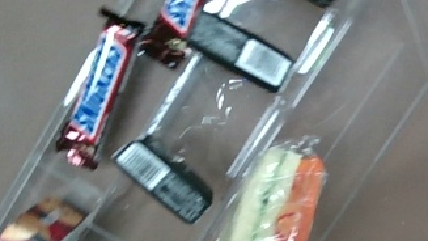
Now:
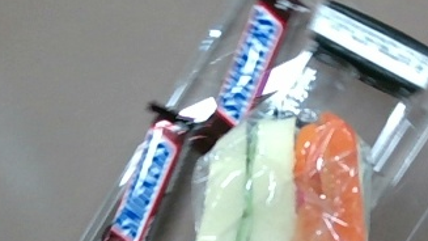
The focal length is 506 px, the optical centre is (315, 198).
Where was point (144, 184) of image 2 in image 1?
[98, 83]
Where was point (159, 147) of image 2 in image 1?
[111, 50]
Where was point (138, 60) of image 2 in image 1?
out of view
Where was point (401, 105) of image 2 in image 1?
[332, 18]
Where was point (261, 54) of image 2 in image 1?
out of view
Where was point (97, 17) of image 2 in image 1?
out of view
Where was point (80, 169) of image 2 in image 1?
[37, 71]
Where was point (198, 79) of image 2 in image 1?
out of view
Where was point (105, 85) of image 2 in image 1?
out of view
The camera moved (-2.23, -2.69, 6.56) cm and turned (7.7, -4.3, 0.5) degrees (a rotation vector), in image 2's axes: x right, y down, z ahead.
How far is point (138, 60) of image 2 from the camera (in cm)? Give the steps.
In image 1: out of view, so can't triangulate
Depth ≈ 42.6 cm
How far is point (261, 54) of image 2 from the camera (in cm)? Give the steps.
In image 1: out of view, so can't triangulate
Depth ≈ 38.3 cm
